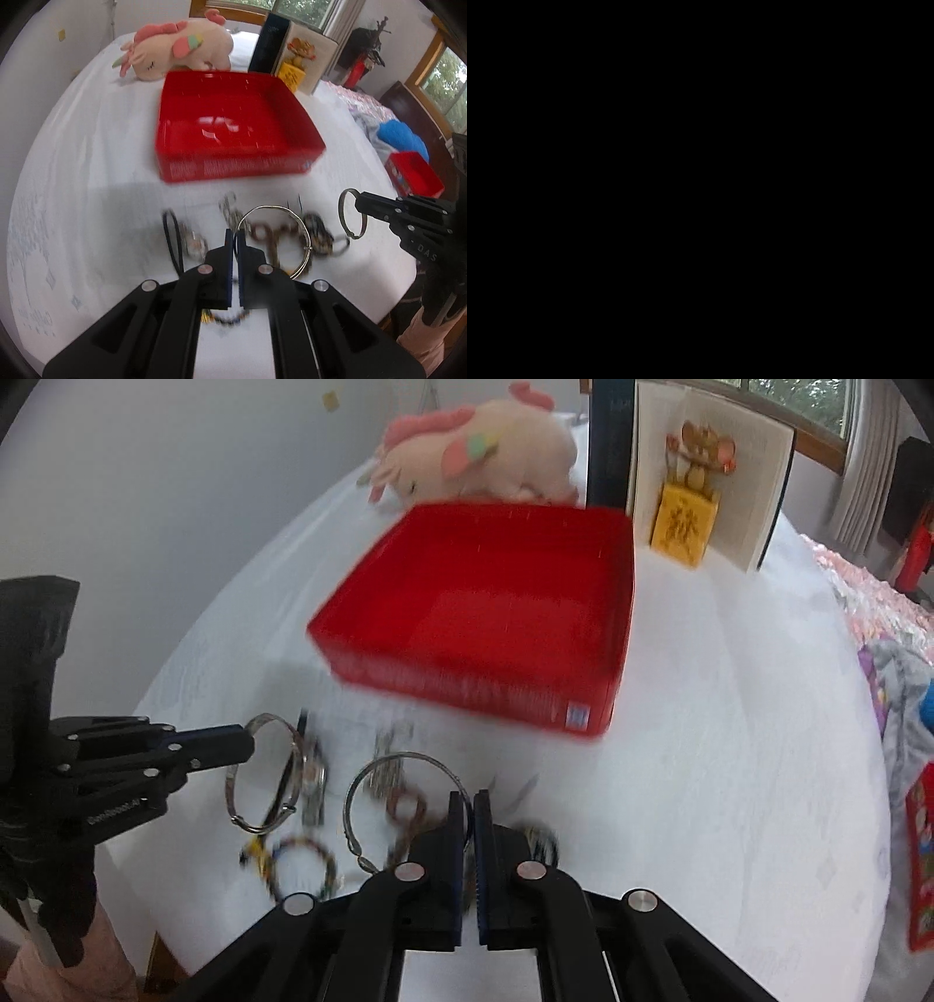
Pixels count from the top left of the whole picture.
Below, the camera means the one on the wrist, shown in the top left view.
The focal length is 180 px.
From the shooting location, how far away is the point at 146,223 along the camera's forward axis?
214 millimetres

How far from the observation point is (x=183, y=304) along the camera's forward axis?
55 mm

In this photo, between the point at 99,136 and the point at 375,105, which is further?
the point at 375,105

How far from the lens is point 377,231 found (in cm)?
28.0

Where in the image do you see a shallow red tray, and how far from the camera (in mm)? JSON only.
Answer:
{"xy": [234, 172], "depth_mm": 252}

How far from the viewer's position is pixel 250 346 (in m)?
0.16

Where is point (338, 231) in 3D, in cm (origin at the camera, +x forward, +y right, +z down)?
(26.2, 17.7, 6.7)

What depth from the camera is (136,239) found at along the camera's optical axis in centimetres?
20.2

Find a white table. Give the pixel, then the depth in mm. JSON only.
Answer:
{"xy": [87, 163], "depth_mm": 233}

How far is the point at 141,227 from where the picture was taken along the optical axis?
0.690 ft

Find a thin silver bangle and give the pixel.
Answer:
(273,207)

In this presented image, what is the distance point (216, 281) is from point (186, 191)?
188mm

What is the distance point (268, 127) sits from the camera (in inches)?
13.54

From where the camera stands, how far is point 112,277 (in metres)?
0.17

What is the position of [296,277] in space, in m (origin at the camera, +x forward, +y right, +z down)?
(0.216, 0.086, 0.118)

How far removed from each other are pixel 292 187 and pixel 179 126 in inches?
8.96

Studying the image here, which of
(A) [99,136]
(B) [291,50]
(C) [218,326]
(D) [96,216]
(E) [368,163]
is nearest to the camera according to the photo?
(C) [218,326]

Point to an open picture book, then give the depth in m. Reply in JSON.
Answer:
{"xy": [304, 56], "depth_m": 0.341}

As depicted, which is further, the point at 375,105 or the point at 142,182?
the point at 375,105

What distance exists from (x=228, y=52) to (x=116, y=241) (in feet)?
1.64

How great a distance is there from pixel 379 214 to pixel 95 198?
1.162 feet

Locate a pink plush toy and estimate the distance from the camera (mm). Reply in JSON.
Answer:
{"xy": [181, 50], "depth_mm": 294}
